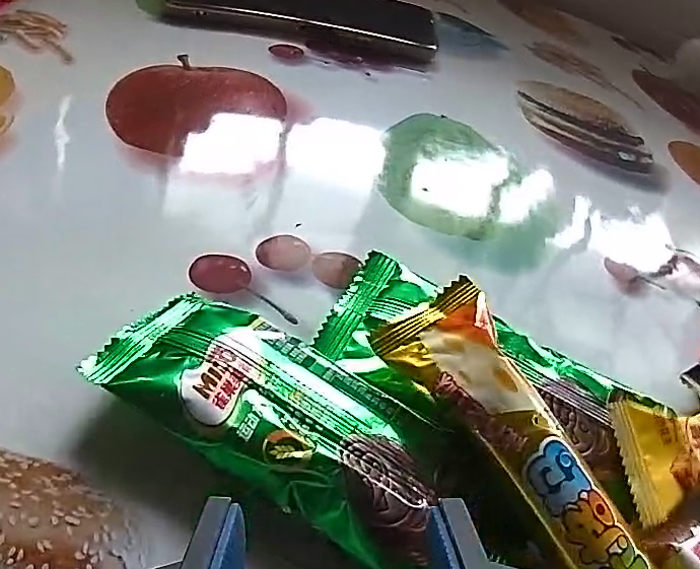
> how far away is the green Milo wafer pack @ (272, 429) from the surface at (283, 197)
I need it in millimeters.
Approx. 115 mm.
> Which is closer: the surface at (121, 109), the surface at (220, 341)?
The surface at (220, 341).
> I'd like to know the distance between the surface at (622, 236) and the surface at (634, 343). I need it in millimeters.
Approx. 69 mm.
> Which is farther from the spot the photo was taken from, the surface at (283, 197) or the green Milo wafer pack @ (272, 429)?
The surface at (283, 197).
> Estimate depth: the surface at (622, 236). I need it in millimeters.
Approx. 284 mm.
> Give me the range from the camera to the surface at (634, 343). I need it in millimeters.
Approx. 235 mm.
